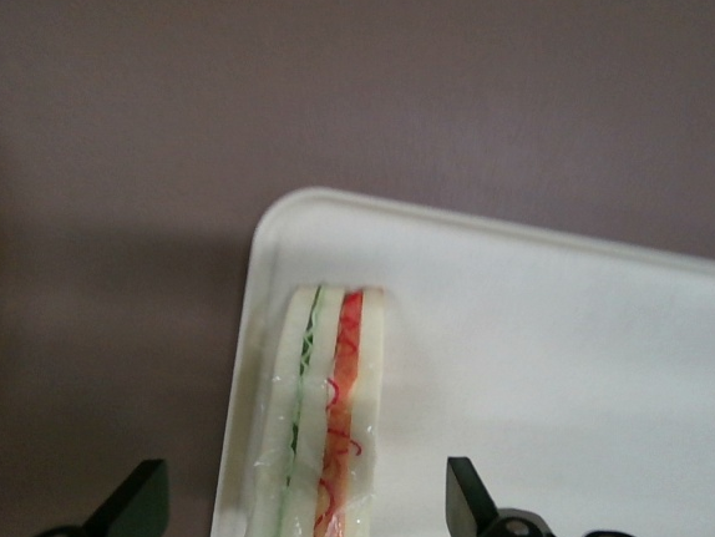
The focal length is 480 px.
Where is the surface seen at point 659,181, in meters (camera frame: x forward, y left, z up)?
(0.267, -0.171, 0.049)

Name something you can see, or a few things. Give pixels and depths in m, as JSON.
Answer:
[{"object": "cream tray", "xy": [572, 389], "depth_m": 0.276}, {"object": "sandwich", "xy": [317, 439], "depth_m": 0.213}]

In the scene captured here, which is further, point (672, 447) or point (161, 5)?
point (672, 447)

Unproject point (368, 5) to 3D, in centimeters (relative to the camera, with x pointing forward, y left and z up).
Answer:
(25.8, -0.6, 13.9)

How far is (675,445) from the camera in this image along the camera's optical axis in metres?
0.280

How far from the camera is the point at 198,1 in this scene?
258 millimetres

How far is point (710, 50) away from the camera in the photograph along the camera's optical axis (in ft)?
0.858

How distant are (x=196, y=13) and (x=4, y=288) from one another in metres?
0.183

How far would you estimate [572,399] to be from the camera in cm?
27.7

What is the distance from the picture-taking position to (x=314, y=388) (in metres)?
0.229

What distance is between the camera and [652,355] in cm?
27.5

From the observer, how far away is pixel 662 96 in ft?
0.864

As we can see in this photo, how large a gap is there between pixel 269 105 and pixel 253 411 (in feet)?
0.557

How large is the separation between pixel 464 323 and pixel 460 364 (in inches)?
0.95

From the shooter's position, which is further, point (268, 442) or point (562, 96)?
point (562, 96)

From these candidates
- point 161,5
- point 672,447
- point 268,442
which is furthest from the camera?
point 672,447

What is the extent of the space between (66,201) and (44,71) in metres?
0.068

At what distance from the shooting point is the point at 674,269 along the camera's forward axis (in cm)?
27.1
